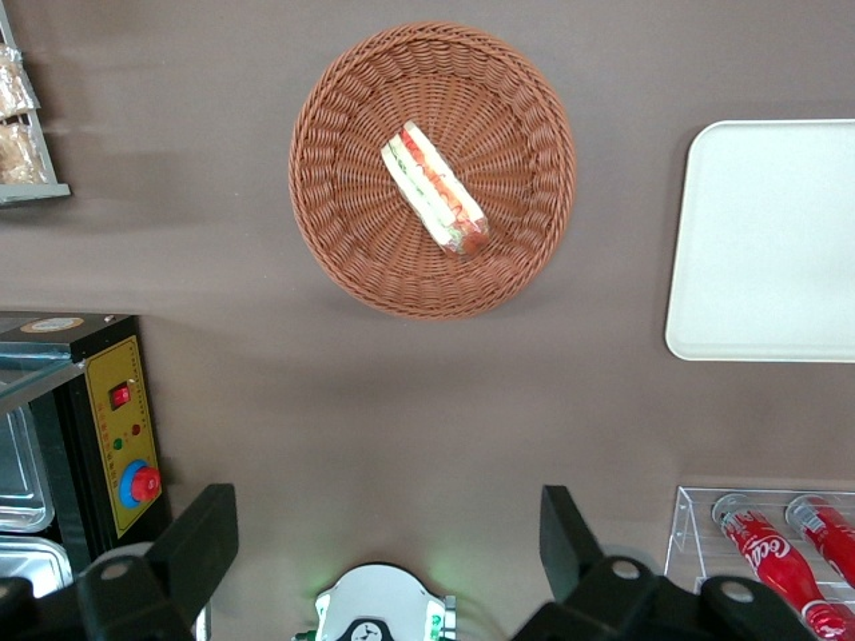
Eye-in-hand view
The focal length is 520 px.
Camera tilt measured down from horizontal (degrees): 73°
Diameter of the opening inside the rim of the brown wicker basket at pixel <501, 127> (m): 0.27 m
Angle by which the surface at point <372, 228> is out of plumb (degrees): 88°
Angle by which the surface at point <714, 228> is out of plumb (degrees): 90°
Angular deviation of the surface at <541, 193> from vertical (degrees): 33°
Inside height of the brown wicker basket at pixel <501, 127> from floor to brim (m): 0.05 m
